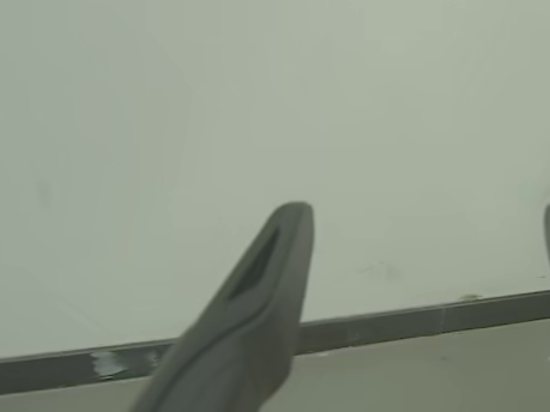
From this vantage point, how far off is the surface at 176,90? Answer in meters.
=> 0.506 meters.
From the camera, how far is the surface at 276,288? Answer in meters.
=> 0.092 meters.
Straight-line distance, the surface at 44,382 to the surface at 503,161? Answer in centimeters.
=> 50.5 centimeters.
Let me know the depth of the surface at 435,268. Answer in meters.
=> 0.645 meters.
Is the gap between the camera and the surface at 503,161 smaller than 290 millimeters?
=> Nope.
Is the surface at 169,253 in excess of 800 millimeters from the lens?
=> Nope.
